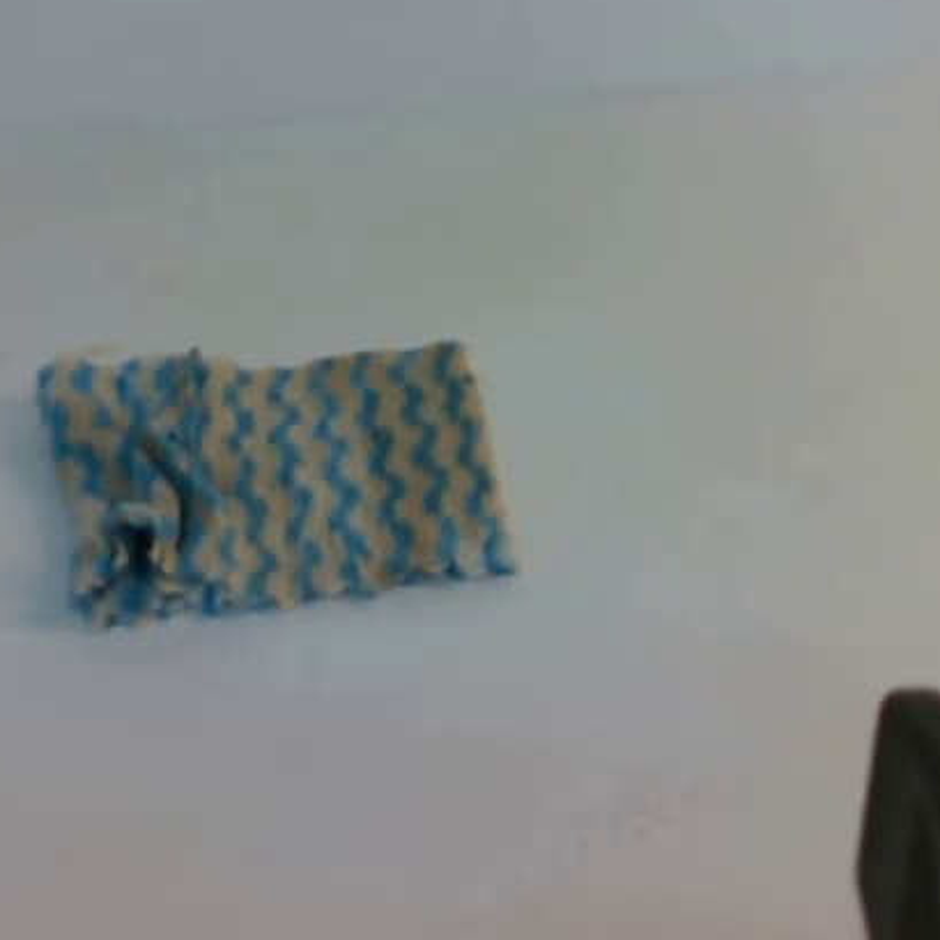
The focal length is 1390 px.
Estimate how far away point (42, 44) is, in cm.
58.5
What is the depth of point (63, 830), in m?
0.32
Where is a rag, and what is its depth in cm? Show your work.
Location: (267, 476)
Edge pixels: (62, 496), (491, 447)
Span in pixels = √((491 − 62)² + (496 − 447)²) = 432 px
Physical span ≈ 12.4 cm
Distance = focal length × physical span / span in pixels = 1390 × 12.4 / 432 = 39.9 cm
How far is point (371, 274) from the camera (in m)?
0.49
